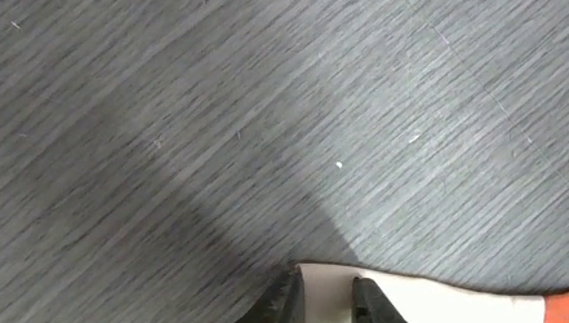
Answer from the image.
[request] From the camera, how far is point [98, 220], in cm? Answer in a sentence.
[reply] Looking through the camera, point [98, 220] is about 14.1 cm away.
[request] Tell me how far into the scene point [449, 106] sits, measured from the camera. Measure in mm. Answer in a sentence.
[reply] Point [449, 106] has a depth from the camera of 147 mm.
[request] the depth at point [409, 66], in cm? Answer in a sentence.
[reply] From where the picture was taken, point [409, 66] is about 14.5 cm away.
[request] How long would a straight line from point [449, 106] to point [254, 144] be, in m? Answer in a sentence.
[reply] The distance from point [449, 106] to point [254, 144] is 0.053 m.
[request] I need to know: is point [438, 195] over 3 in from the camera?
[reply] yes
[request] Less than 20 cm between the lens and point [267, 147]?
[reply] yes
